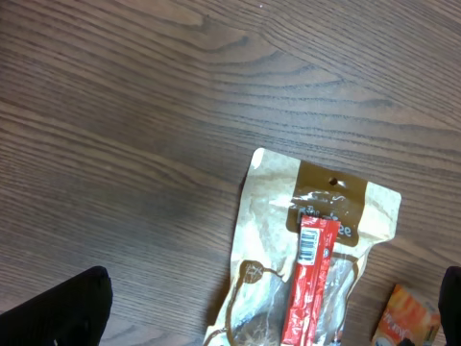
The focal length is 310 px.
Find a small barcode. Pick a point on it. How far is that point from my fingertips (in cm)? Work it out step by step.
Where the fingertips would meet: at (267, 284), depth: about 9.5 cm
Small barcode: at (308, 243), depth: about 26.4 cm
Forward = object depth - fingertip depth = 26.4 - 9.5 = 16.9 cm
Right of the fingertips: about 3.3 cm
Down from the fingertips: about 2.5 cm
Distance = sqrt(forward^2 + right^2 + down^2) = sqrt(16.9^2 + 3.3^2 + 2.5^2) = 17.4 cm
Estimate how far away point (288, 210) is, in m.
0.272
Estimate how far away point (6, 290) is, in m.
0.267
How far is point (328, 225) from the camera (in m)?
0.265
